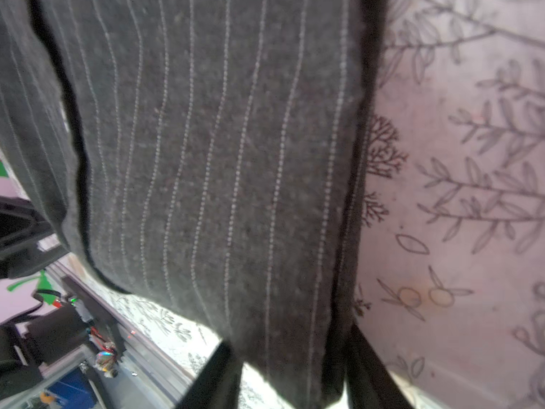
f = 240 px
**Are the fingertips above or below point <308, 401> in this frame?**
In the frame, the fingertips are above point <308, 401>.

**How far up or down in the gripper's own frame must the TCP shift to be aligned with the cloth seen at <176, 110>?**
The gripper should go 7.7 cm up.

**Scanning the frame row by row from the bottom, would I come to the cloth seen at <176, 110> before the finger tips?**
No.

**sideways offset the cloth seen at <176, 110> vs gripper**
My estimate is 3.3 cm left.

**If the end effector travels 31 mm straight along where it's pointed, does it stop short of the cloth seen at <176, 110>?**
no

